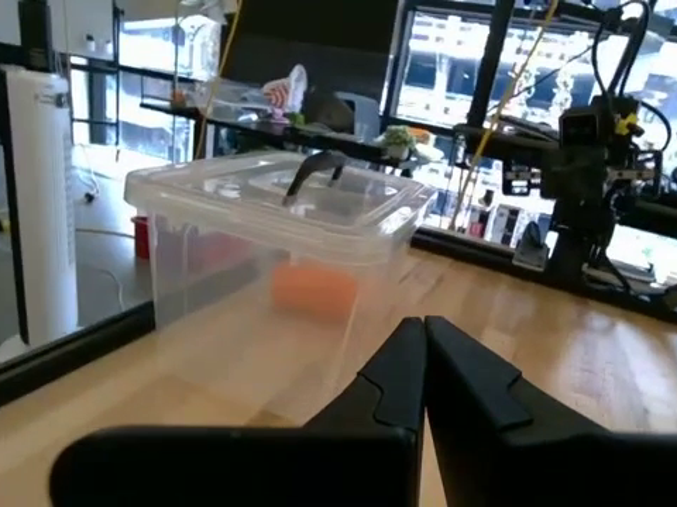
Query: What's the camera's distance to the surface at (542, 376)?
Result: The surface at (542, 376) lies at roughly 45.3 centimetres from the camera.
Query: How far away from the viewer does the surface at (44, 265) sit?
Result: The camera depth at the surface at (44, 265) is 150.1 centimetres.
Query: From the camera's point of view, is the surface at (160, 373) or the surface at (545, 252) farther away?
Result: Between the surface at (545, 252) and the surface at (160, 373), the object deeper in the scene is the surface at (545, 252).
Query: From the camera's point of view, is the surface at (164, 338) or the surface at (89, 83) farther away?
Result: Of the surface at (89, 83) and the surface at (164, 338), the one with the larger depth is the surface at (89, 83).
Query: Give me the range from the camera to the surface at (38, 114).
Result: The photo places the surface at (38, 114) at a depth of 135.6 centimetres.
